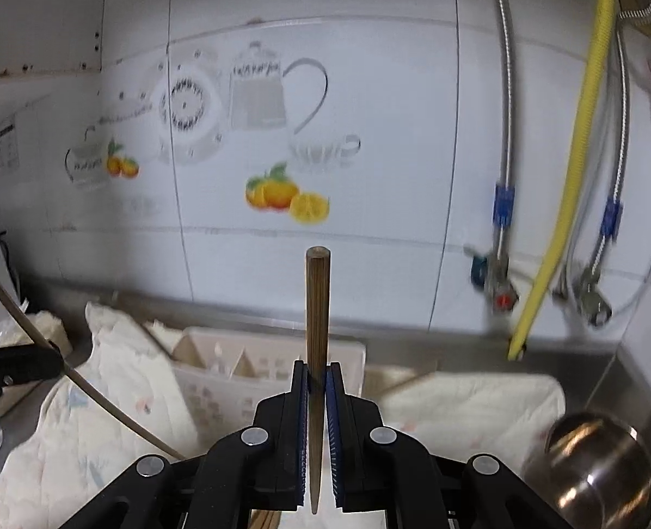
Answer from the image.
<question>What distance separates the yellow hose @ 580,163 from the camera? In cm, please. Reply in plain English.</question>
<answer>It's roughly 24.1 cm from the lens.</answer>
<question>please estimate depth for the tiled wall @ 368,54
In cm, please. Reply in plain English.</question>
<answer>Maybe 29.4 cm.</answer>
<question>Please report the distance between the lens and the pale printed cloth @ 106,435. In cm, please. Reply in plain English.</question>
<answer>Depth: 33.8 cm.</answer>
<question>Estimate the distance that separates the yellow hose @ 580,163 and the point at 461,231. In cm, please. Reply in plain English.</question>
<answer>My estimate is 15.7 cm.</answer>
